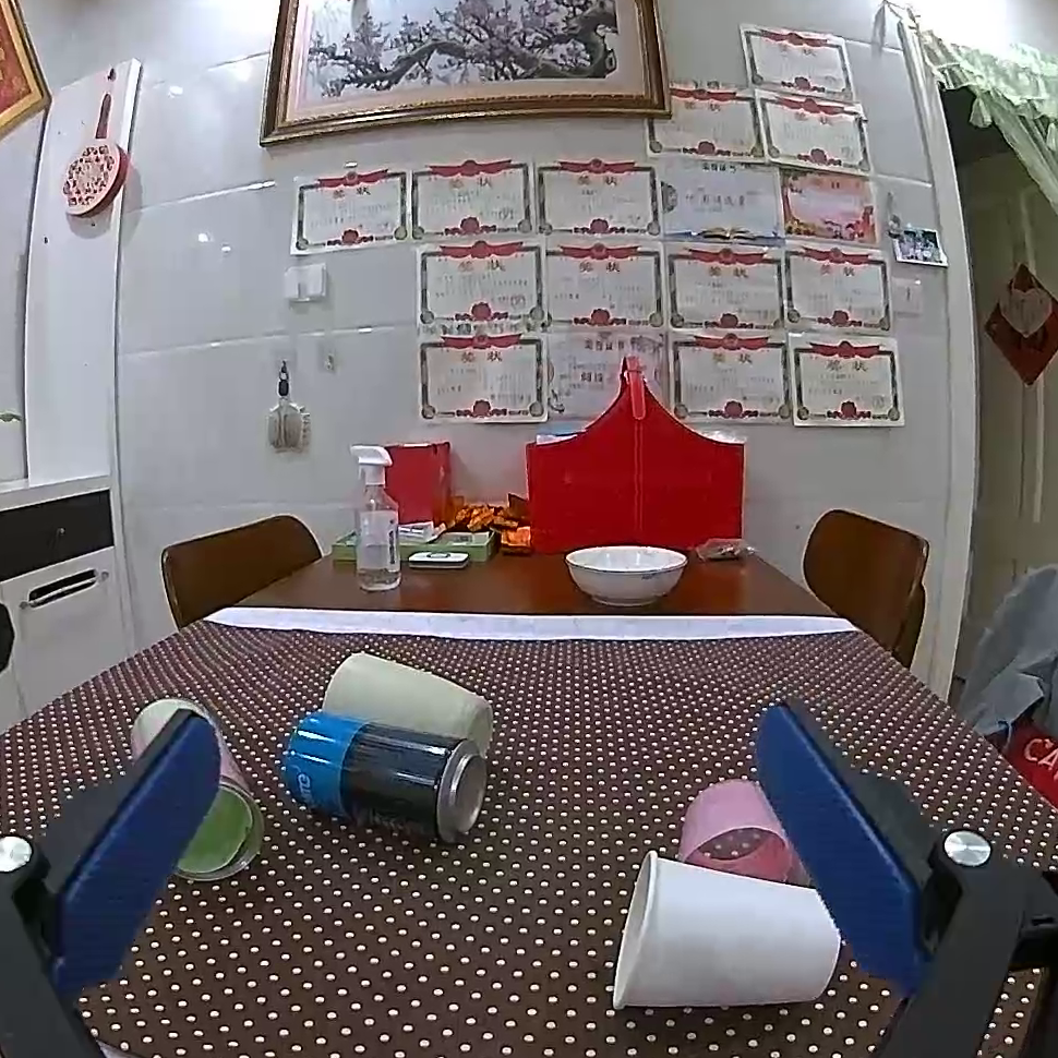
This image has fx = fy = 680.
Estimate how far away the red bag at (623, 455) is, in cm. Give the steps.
Real size: about 40.8 cm
Edge pixels: (526, 455), (744, 455)
Size in the image = 744 - 526 = 218 px
Depth = focal length * real size / size in the image = 680 * 40.8 / 218 = 127.3 cm
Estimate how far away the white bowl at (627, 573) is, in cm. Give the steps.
Real size: about 14.7 cm
Edge pixels: (571, 579), (681, 573)
Size in the image = sqrt((681 - 571)^2 + (579 - 573)^2) = 110 px
Depth = focal length * real size / size in the image = 680 * 14.7 / 110 = 90.9 cm
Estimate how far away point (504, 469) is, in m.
1.439
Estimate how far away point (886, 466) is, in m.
1.324
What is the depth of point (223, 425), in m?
1.514
